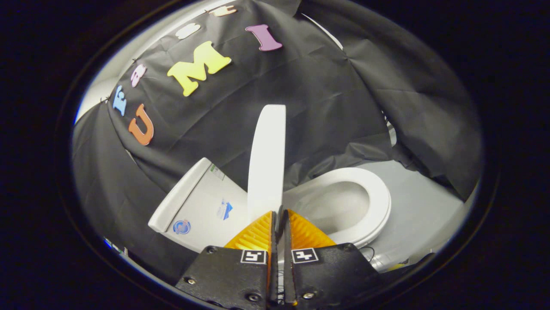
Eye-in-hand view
- In this image, which is closer: the surface at 350,185 or the white oval seat near 369,202?
- the white oval seat near 369,202
- What's the depth to the surface at 366,191? No need to be exact. Don't use digits.
- thirty-seven centimetres
- Find out if the surface at 322,202 is farther than 24 centimetres from the camera
- yep
